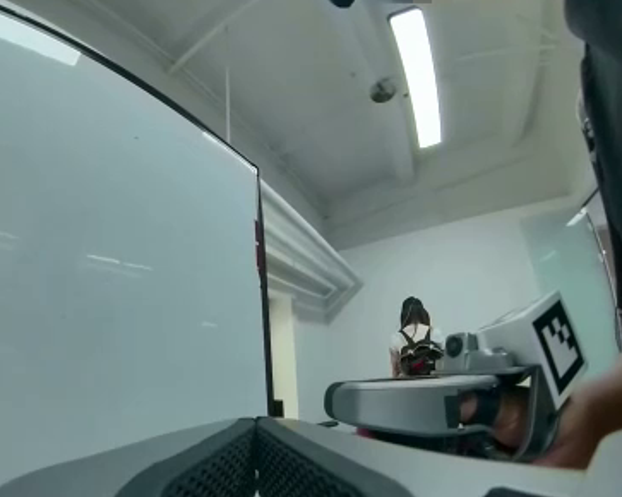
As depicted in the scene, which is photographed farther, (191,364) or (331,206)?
(331,206)

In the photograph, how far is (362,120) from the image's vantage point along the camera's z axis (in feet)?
8.622

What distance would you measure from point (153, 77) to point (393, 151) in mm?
2505

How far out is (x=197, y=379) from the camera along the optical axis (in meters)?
0.332

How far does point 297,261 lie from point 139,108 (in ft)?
6.806

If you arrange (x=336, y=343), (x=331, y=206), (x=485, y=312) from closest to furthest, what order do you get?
1. (x=485, y=312)
2. (x=336, y=343)
3. (x=331, y=206)

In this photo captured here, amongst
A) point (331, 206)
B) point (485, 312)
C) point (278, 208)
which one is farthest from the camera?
point (331, 206)

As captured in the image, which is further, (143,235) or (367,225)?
(367,225)

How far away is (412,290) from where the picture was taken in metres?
3.011

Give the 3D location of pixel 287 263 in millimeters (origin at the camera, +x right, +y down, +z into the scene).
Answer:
(-221, 132, 2416)

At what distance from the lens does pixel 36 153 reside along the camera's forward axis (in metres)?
0.206

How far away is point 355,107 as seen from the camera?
2469 millimetres

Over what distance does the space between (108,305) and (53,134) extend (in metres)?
0.245

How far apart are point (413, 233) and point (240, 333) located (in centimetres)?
314.2

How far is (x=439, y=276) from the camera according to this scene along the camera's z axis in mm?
2940

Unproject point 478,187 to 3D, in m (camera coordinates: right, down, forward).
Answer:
(2.079, -0.800, 3.086)

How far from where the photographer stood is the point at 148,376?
0.262 m

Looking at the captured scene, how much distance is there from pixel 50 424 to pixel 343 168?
3.397 m

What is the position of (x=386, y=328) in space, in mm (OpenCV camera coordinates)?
(916, 914, 2976)

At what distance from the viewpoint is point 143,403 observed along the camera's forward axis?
0.788ft

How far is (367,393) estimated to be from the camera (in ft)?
0.382

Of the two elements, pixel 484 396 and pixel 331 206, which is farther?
pixel 331 206

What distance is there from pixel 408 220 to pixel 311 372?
87.51 inches
